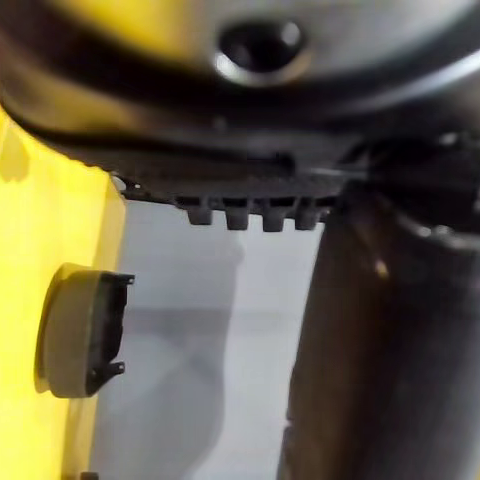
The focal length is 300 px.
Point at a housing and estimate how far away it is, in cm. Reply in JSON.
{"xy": [78, 330], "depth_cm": 29.4}
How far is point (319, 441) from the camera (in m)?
0.063
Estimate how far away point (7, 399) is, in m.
0.229
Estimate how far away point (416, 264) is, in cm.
4.3
